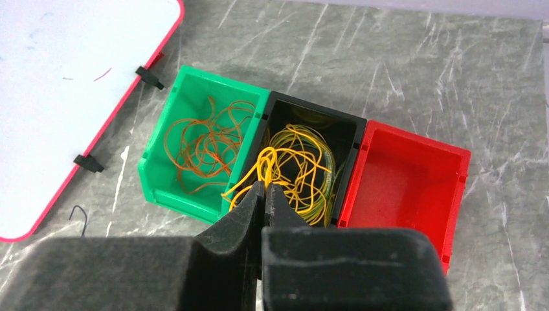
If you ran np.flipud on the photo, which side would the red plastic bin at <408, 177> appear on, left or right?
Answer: right
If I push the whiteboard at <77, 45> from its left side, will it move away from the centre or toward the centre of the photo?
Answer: toward the centre
